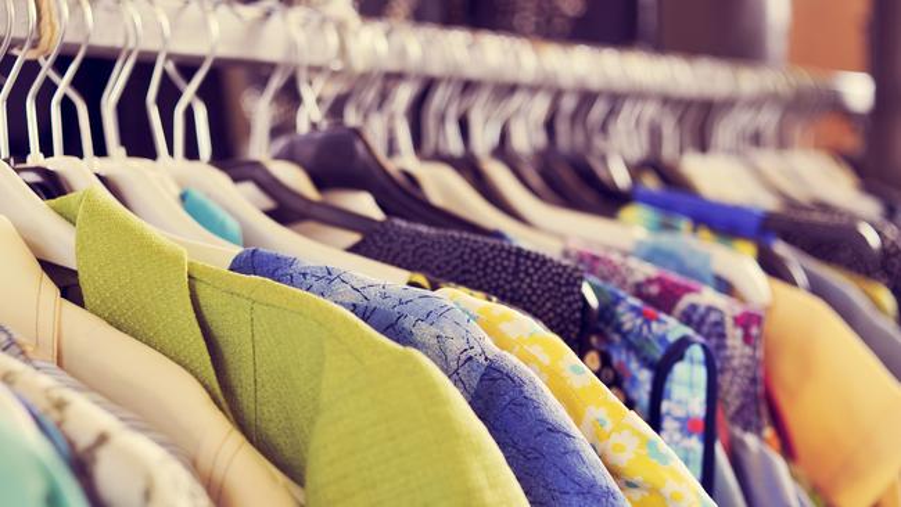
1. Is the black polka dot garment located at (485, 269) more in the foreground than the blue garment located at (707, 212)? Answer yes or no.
yes
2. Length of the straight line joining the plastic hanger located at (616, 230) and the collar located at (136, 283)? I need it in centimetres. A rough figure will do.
46 centimetres
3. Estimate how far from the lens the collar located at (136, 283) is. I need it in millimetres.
921 millimetres
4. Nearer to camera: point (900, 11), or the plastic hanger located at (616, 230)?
the plastic hanger located at (616, 230)
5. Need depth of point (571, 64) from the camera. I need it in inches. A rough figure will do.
57 inches
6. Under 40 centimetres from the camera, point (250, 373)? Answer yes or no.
no
